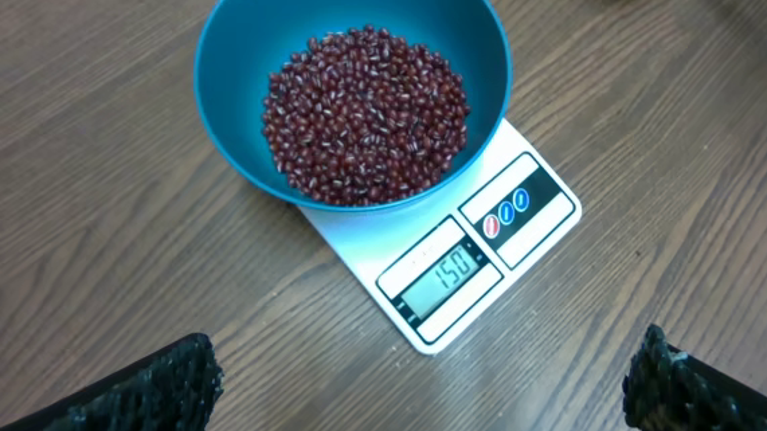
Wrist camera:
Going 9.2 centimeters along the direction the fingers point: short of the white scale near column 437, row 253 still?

Yep

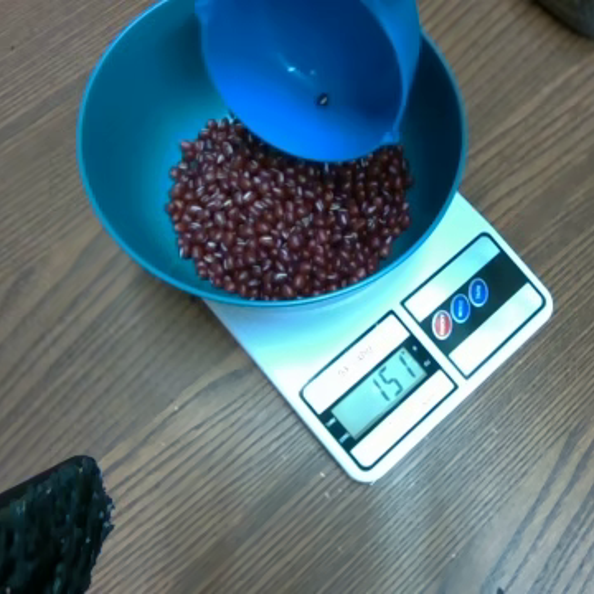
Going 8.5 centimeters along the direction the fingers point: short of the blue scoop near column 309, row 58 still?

Yep

